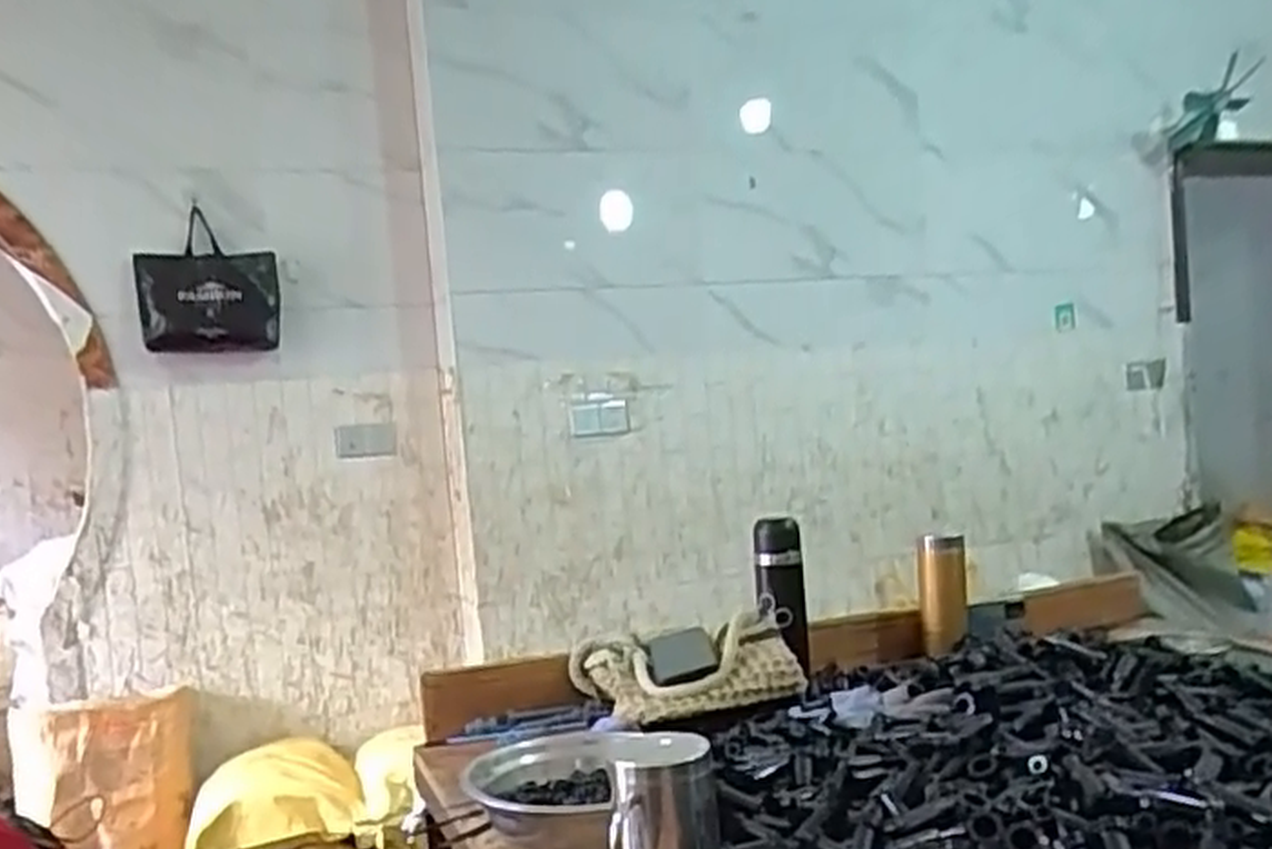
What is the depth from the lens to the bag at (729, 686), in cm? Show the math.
Edge pixels: (575, 688), (790, 648)
Real size across the view ≈ 26.6 cm
Apparent size = √((790 - 575)² + (688 - 648)²) = 219 px
Focal length ≈ 1020 px
Depth = focal length · real size / apparent size = 1020 · 26.6 / 219 = 123.9 cm
